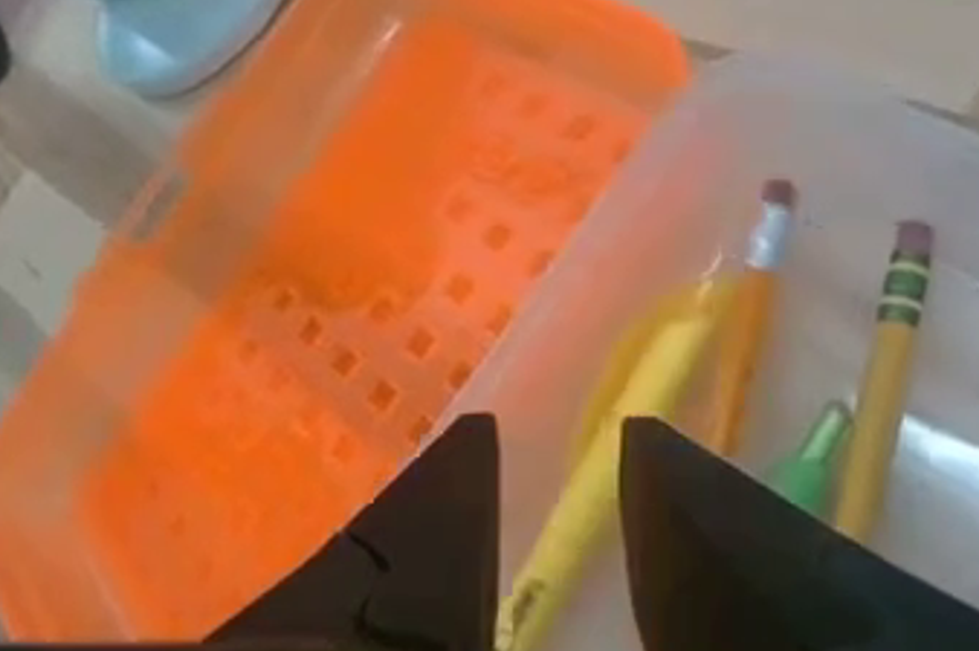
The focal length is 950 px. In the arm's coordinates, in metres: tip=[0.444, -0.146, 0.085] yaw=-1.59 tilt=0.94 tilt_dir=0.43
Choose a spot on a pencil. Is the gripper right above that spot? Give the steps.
Pencil: pixel (908, 273)
Spot straight below the gripper: (771, 571)
Offset right in the picture ≈ 0.035 m
Offset up in the picture ≈ 0.053 m
Picture right, in the arm's axes = (cos(yaw), sin(yaw)) = (cos(-1.59), sin(-1.59)) = (-0.019, -1.000)
Picture up, in the arm's axes = (-sin(yaw), cos(yaw)) = (1.000, -0.019)
Move = offset right × picture right + offset up × picture up = 0.035 × (-0.019, -1.000) + 0.053 × (1.000, -0.019) = (0.052, -0.036) m
Target = tip + move = (0.444, -0.146) + (0.052, -0.036) = (0.496, -0.182) m
Distance to move = √(0.052² + (-0.036)²) = 0.063 m
Lined up (within 0.02 m)? 0.063 ≥ 0.02, so no
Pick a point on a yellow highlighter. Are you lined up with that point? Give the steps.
Yellow highlighter: pixel (577, 519)
Spot straight below the gripper: (771, 571)
Offset right in the picture ≈ -0.035 m
Offset up in the picture ≈ 0.012 m
Picture right, in the arm's axes = (cos(yaw), sin(yaw)) = (cos(-1.59), sin(-1.59)) = (-0.019, -1.000)
Picture up, in the arm's axes = (-sin(yaw), cos(yaw)) = (1.000, -0.019)
Move = offset right × picture right + offset up × picture up = -0.035 × (-0.019, -1.000) + 0.012 × (1.000, -0.019) = (0.013, 0.035) m
Target = tip + move = (0.444, -0.146) + (0.013, 0.035) = (0.457, -0.111) m
Distance to move = √(0.013² + 0.035²) = 0.037 m
Lined up (within 0.02 m)? 0.037 ≥ 0.02, so no
